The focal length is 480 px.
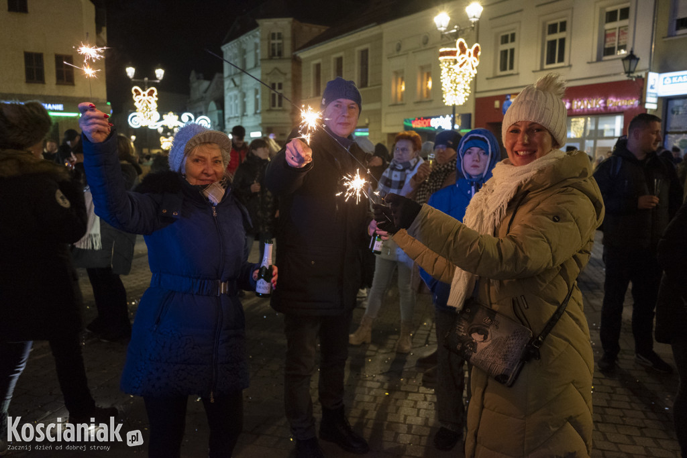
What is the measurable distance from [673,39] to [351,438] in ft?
53.7

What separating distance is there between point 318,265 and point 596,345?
153 inches

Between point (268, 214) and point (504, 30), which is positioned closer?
point (268, 214)

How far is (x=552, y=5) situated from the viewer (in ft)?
56.7

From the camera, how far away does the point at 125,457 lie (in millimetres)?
3234

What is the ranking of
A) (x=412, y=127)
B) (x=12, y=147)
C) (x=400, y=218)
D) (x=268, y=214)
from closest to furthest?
1. (x=400, y=218)
2. (x=12, y=147)
3. (x=268, y=214)
4. (x=412, y=127)

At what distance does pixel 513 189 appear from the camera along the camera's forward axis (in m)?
2.06

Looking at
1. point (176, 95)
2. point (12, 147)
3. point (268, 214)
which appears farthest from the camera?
point (176, 95)

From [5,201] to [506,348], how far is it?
9.54 feet

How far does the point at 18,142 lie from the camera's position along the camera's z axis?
2963mm

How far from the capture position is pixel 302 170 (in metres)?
2.80

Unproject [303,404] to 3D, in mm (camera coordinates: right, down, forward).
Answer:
(-264, 1163, 3152)

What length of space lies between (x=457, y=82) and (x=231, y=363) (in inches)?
438

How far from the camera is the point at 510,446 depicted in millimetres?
1979

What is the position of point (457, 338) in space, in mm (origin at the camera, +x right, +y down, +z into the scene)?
(511, 491, 2141)

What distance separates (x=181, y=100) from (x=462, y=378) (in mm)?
67783

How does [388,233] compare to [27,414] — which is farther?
[27,414]

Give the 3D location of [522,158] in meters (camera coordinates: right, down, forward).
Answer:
(0.83, -0.33, 2.21)

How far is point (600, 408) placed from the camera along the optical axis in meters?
3.95

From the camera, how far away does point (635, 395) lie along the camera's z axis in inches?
165

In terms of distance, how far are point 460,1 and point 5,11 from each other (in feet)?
63.0

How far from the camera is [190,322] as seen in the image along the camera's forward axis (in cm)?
243

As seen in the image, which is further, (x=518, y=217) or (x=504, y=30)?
(x=504, y=30)
